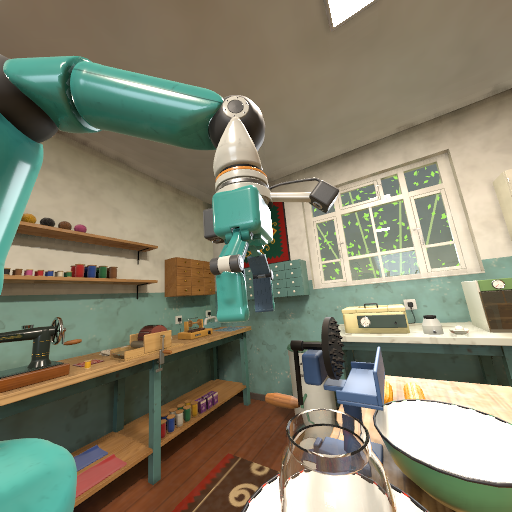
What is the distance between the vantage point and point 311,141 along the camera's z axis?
204.9 cm

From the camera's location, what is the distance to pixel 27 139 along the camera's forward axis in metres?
0.269

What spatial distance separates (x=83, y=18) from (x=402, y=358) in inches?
117.40

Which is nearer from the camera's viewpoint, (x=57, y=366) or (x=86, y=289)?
(x=57, y=366)

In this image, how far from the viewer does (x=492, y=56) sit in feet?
4.620

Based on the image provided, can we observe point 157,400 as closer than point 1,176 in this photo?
No

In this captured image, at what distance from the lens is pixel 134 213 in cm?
214.4

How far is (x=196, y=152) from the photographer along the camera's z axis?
2.066 metres

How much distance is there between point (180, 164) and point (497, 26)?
7.905 ft

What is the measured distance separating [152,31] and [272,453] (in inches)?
107.28

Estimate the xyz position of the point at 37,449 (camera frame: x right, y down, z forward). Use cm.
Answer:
(-39.5, 34.9, 39.0)

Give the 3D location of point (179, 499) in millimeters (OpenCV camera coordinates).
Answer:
(-444, 1414, 1254)

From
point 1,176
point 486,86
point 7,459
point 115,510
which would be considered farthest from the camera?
point 486,86

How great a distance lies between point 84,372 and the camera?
1.128m

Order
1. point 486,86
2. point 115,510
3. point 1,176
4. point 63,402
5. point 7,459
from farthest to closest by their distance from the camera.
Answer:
point 486,86 → point 63,402 → point 115,510 → point 7,459 → point 1,176

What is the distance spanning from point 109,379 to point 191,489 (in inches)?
33.03

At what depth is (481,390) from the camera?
0.600 meters

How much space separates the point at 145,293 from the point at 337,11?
7.885 ft

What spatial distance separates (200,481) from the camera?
136.8 cm

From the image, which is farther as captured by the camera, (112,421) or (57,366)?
(112,421)

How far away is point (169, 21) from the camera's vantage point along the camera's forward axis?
1.100m

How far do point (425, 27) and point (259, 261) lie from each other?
186.4 cm

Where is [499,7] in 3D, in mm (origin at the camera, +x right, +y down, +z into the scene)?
(1305, -1332, 1157)
